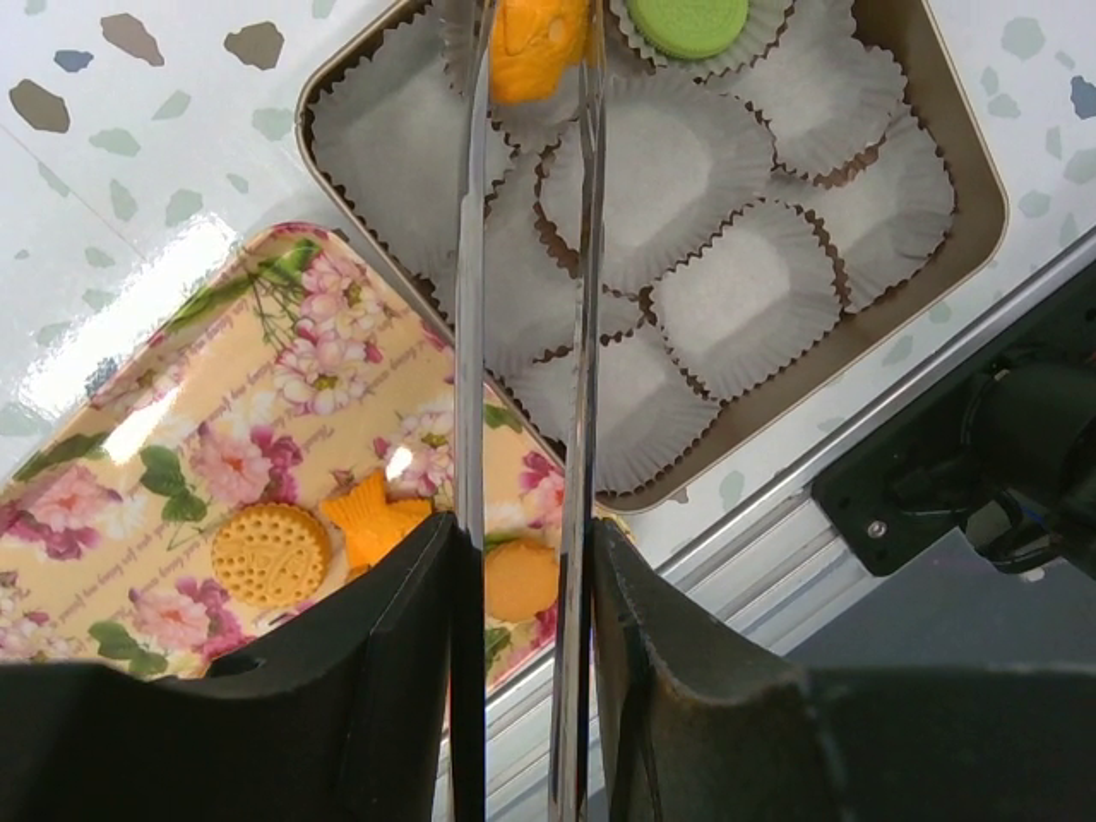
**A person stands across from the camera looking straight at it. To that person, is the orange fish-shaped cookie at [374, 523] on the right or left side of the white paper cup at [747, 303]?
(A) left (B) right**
B

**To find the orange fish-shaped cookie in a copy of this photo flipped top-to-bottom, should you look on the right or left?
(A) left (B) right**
A

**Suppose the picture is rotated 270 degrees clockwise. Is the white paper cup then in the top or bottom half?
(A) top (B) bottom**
A

